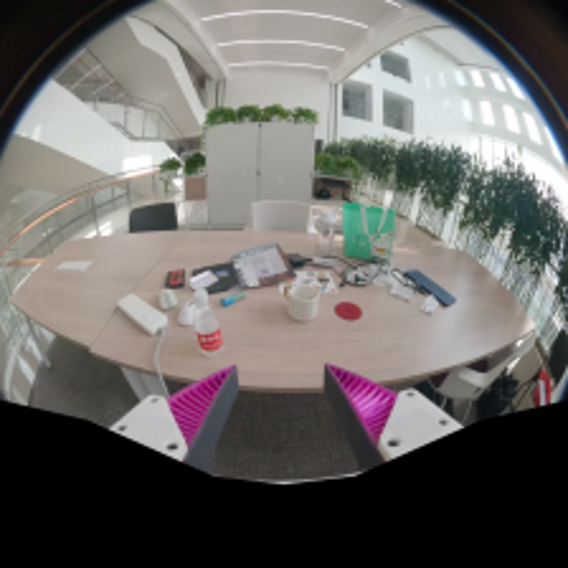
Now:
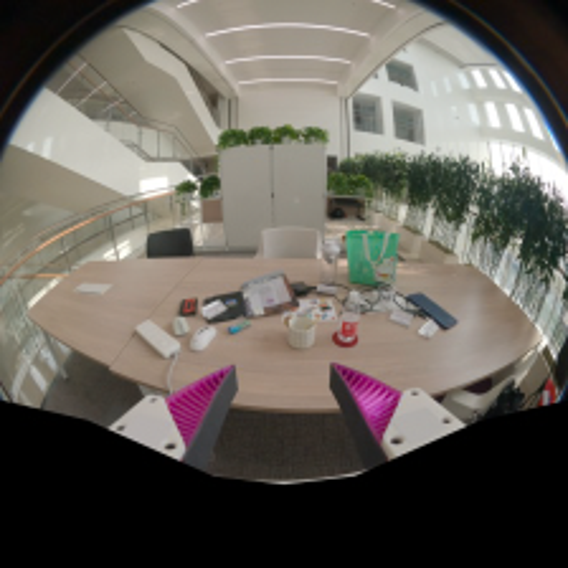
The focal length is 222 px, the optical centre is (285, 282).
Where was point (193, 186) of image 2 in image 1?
[178, 163]
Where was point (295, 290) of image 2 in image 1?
[290, 261]
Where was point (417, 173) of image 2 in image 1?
[405, 159]
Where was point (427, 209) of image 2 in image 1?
[414, 194]
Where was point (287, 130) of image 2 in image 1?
[277, 110]
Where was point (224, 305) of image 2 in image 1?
[214, 276]
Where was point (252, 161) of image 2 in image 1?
[239, 138]
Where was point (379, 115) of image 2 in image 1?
[368, 102]
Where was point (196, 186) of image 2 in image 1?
[181, 163]
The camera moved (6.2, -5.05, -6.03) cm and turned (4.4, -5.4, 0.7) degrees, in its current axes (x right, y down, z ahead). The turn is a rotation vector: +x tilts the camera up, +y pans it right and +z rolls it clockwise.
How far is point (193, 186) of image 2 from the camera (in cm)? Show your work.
In image 1: (178, 163)
Lens distortion: too large to triangulate
Depth ≈ 299.9 cm
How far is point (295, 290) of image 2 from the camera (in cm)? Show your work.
In image 1: (290, 261)
Lens distortion: small
With the camera's turn undone = (290, 261) rotated by (-4.4, 5.4, -0.7) degrees = (311, 278)
Shift in x = 311 - 295 = 16 px
Pixels from centre = 311 - 285 = 26 px
Depth = (focal length × move right - pixels from centre × move ahead) / shift = (222 × 6.2 - 26 × (-6.03)) / 16 = (1376.4 - (-156.78)) / 16 = 1533.18 / 16 = 95.8 cm
